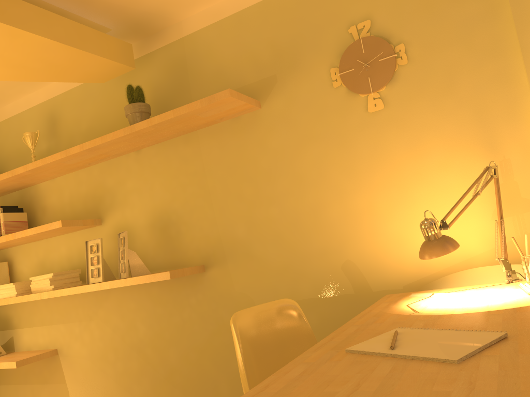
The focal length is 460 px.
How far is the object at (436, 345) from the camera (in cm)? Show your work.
Edge pixels: (346, 351), (507, 334)
True size ≈ 37.7 cm
Apparent size = √((507 − 346)² + (351 − 334)²) = 162 px
Distance from the camera = focal length × true size / apparent size = 460 × 37.7 / 162 = 107.0 cm
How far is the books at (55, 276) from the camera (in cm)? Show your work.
Edge pixels: (30, 279), (80, 272)
True size ≈ 32.8 cm
Apparent size = √((80 − 30)² + (279 − 272)²) = 50 px
Distance from the camera = focal length × true size / apparent size = 460 × 32.8 / 50 = 301.8 cm
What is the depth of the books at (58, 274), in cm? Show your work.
Edge pixels: (30, 280), (80, 272)
True size ≈ 32.9 cm
Apparent size = √((80 − 30)² + (280 − 272)²) = 51 px
Distance from the camera = focal length × true size / apparent size = 460 × 32.9 / 51 = 296.7 cm
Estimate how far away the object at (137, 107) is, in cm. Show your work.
Edge pixels: (131, 84), (131, 125)
True size ≈ 23.2 cm
Apparent size = 125 − 84 = 41 px
Distance from the camera = focal length × true size / apparent size = 460 × 23.2 / 41 = 260.3 cm
